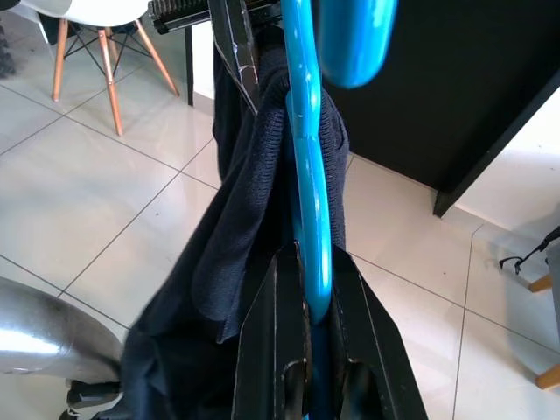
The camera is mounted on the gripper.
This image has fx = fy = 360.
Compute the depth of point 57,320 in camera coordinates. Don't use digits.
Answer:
Sixteen inches.
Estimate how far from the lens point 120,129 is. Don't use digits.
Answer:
Fifty inches.
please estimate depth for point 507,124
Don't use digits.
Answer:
Forty inches.
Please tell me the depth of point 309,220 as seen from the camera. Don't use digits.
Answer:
Three inches.
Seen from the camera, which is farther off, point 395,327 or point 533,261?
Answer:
Point 533,261.
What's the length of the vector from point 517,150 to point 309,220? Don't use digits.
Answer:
Forty-eight inches.
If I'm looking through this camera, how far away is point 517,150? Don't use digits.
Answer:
Forty-one inches.
